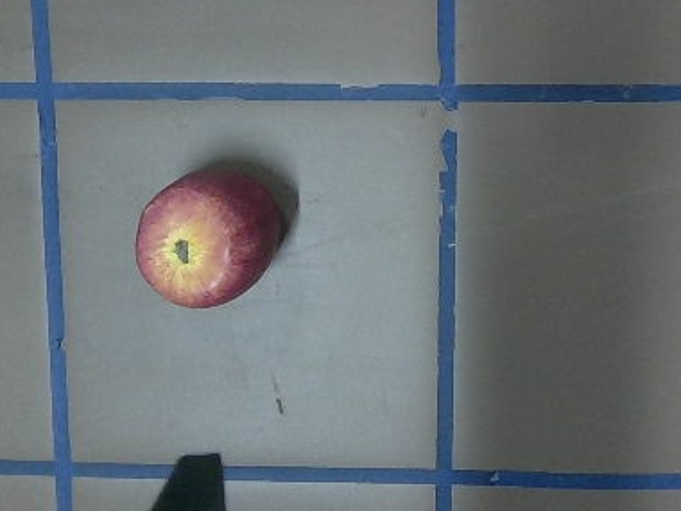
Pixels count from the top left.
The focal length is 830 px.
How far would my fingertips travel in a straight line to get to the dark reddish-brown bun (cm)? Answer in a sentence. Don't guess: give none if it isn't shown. none
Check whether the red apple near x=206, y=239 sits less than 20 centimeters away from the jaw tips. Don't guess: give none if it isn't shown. no
